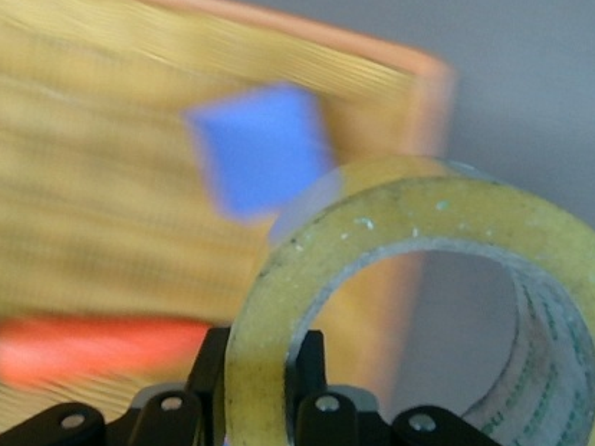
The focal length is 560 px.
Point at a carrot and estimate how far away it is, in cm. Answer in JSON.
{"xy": [26, 353], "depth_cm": 34.2}
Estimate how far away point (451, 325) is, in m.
0.386
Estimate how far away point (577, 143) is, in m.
0.369
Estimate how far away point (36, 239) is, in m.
0.360
